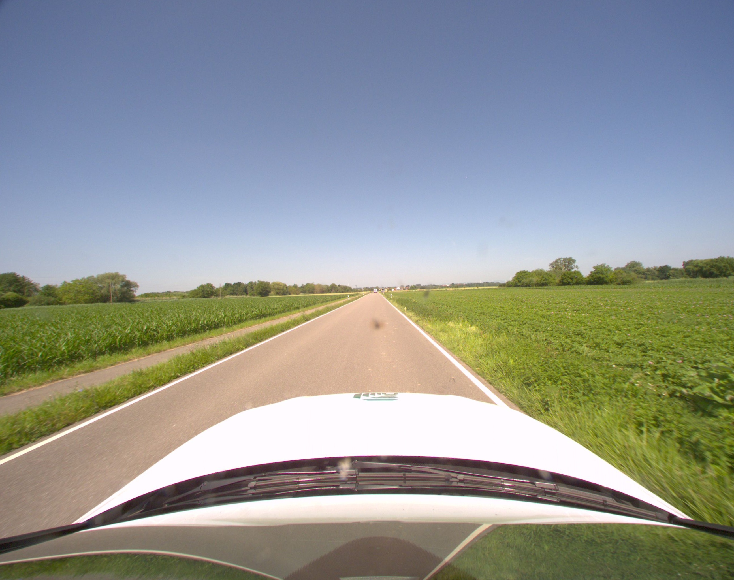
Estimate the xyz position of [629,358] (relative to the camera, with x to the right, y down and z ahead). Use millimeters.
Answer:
(4799, 1295, 5122)

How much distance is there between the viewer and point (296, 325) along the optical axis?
558 inches

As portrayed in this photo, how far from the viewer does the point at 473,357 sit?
5.66 m

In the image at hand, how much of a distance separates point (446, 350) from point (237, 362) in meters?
5.13

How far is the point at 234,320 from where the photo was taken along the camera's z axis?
706 inches

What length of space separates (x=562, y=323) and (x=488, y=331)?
3940mm

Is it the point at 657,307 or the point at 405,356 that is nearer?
the point at 405,356

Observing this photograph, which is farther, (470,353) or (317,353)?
(317,353)

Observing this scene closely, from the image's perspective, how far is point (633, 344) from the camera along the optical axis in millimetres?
6505

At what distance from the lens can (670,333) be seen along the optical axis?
795cm

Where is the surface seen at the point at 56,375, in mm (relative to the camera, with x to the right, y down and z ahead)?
(-8354, 2260, 7265)

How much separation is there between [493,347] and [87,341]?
1508 centimetres

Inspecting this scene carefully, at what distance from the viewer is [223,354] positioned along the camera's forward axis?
7423 mm

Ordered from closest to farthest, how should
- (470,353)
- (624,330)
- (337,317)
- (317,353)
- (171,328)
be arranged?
(470,353) → (317,353) → (624,330) → (171,328) → (337,317)

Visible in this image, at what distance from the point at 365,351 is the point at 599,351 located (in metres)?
5.71

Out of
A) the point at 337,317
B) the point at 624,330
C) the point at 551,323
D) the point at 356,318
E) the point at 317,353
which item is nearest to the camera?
the point at 317,353

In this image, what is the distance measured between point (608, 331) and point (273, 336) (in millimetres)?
11576

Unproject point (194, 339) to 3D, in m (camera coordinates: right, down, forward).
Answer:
(-8.02, 2.29, 12.37)

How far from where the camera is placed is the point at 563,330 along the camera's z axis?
29.7 feet

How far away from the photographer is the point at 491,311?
1631 centimetres

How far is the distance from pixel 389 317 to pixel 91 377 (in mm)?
11645

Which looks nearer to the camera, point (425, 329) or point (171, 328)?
point (425, 329)

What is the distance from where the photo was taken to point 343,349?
23.6ft
